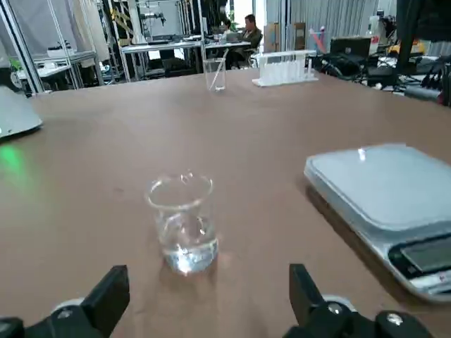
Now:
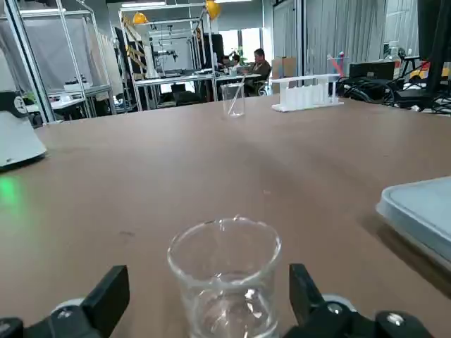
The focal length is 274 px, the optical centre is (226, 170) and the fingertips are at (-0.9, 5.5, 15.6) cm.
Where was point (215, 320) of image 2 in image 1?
[177, 238]
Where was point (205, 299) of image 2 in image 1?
[172, 226]
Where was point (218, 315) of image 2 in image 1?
[179, 235]
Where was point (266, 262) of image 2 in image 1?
[205, 194]
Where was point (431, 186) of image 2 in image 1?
[341, 156]
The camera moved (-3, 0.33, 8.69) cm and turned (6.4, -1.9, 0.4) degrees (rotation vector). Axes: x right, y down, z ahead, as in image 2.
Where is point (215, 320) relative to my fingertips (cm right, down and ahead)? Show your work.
Match in image 1: (177, 238)
Lens distortion: small
Corrected for the turn = (177, 238) rotated by (-6.4, 1.9, -0.4) degrees = (185, 271)
Parallax in y = 271 - 320 = -49 px
Pixels from centre = 271 - 170 = 101 px
Depth = (focal length * move down - pixels from centre * move ahead) / parallax = (274 * 0.33 - 101 * 8.69) / (-49) = (90.42 - 877.69) / (-49) = -787.27 / (-49) = 16.1 cm
Right of the camera ≈ -0.7 cm
Down from the camera ≈ 9.0 cm
From the fingertips = (right, down, depth) - fingertips = (-0.7, 9.0, 16.1) - (-0.9, 5.5, 15.6) = (0.2, 3.5, 0.5) cm
Between the fingers? no
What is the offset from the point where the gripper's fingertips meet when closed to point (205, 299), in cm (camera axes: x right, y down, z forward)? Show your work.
Match in image 1: (172, 226)
Lens distortion: small
Corrected for the turn = (172, 226) rotated by (-6.4, 1.9, -0.4) degrees = (180, 259)
Parallax in y = 259 - 299 = -40 px
Pixels from centre = 259 - 170 = 89 px
Depth = (focal length * move down - pixels from centre * move ahead) / parallax = (274 * 0.33 - 89 * 8.69) / (-40) = (90.42 - 773.41) / (-40) = -682.99 / (-40) = 17.1 cm
Right of the camera = (x - centre x) * depth / focal length = (205 - 226) * 17.1 / 274 = -1.3 cm
Down from the camera = (y - centre y) * depth / focal length = (299 - 170) * 17.1 / 274 = 8.1 cm
From the fingertips = (right, down, depth) - fingertips = (-1.3, 8.1, 17.1) - (-0.9, 5.5, 15.6) = (-0.4, 2.6, 1.5) cm
Between the fingers? no
